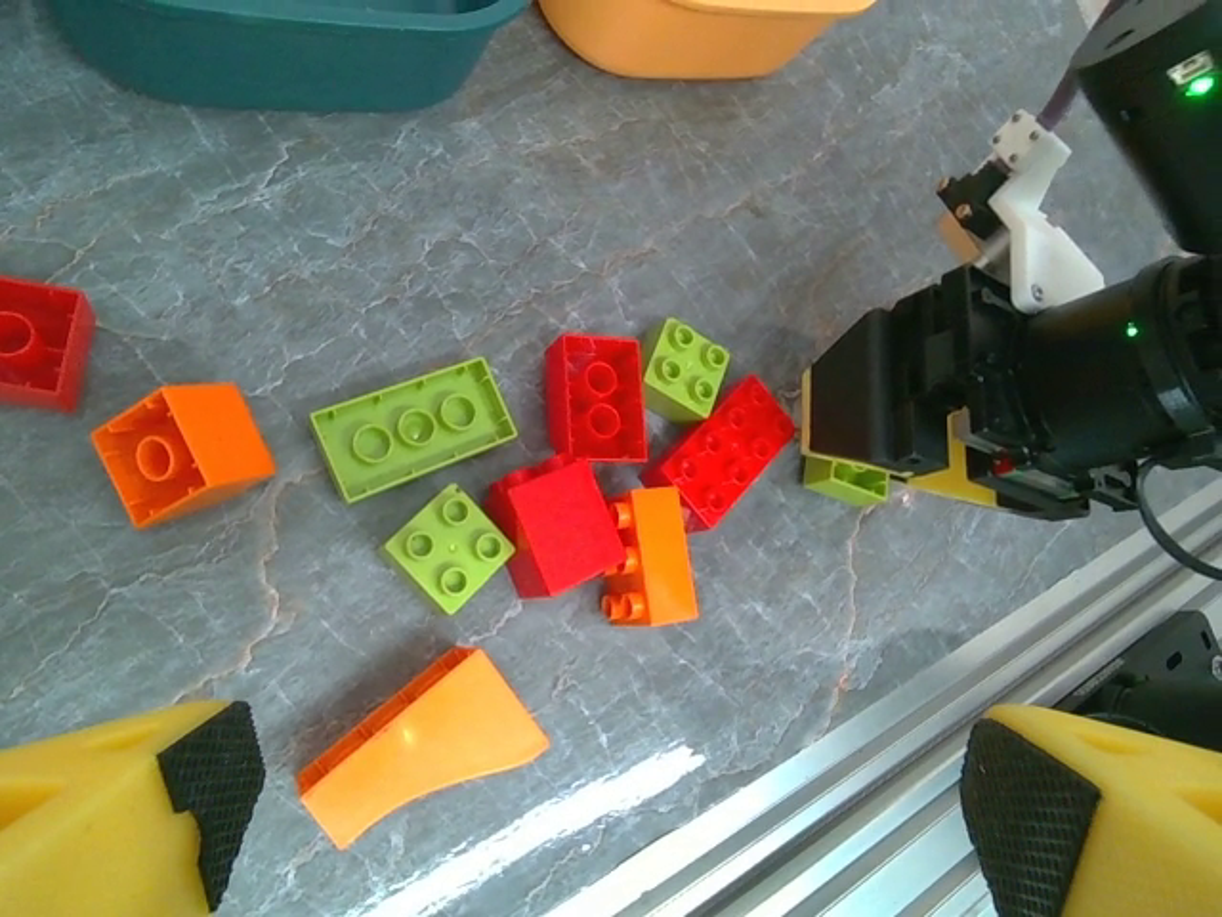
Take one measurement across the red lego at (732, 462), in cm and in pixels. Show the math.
Actual size ≈ 3.1 cm
Edges: (697, 427), (752, 482)
Size in pixels = √((752 − 697)² + (482 − 427)²) = 78 px
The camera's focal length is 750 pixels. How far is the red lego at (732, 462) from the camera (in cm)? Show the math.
Distance from the camera = focal length × actual size ÷ size in pixels = 750 × 3.1 ÷ 78 = 29.8 cm
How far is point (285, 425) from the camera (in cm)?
25.0
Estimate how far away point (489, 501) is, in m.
0.264
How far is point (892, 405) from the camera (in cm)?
26.6
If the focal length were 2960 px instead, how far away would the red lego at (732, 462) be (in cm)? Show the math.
Distance from the camera = focal length × actual size ÷ size in pixels = 2960 × 3.1 ÷ 78 = 117.6 cm
